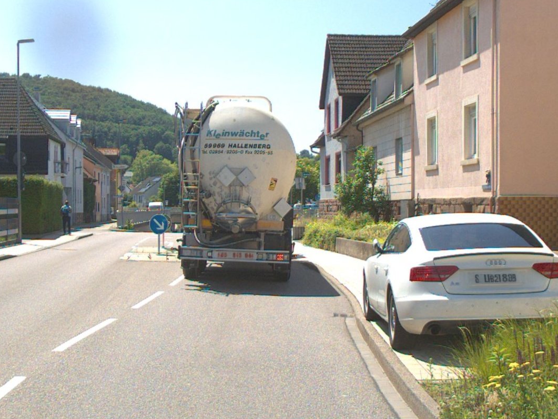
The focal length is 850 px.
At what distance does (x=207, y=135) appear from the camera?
17.2 m

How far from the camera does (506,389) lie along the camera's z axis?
569 centimetres

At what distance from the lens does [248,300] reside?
603 inches

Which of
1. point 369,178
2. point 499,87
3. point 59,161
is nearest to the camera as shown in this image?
point 499,87

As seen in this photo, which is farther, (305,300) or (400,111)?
(400,111)

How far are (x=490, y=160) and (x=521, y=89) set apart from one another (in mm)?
1979

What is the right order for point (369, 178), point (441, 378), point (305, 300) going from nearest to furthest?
point (441, 378) → point (305, 300) → point (369, 178)

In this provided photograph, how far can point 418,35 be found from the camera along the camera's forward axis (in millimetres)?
30921

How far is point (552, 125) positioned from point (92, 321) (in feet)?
51.8

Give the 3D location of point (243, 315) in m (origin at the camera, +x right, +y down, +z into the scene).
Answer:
(-0.55, 1.54, 13.04)

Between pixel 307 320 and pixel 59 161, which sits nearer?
pixel 307 320

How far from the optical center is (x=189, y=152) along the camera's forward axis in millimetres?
17349

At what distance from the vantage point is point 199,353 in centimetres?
916

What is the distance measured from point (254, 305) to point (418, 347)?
5.87m

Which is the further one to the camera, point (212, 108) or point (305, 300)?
point (212, 108)

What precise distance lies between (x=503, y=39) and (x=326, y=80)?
90.5 ft

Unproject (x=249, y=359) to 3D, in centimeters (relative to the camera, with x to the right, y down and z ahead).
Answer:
(-32, 150, 891)

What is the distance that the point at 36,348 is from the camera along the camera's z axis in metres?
9.21

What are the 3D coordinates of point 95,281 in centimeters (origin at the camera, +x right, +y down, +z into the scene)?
(-394, 148, 1804)

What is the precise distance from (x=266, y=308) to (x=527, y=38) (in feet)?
42.3

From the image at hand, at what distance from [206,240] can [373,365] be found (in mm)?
8752

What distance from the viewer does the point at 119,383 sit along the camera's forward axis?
746cm

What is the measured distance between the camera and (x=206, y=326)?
11.5 meters
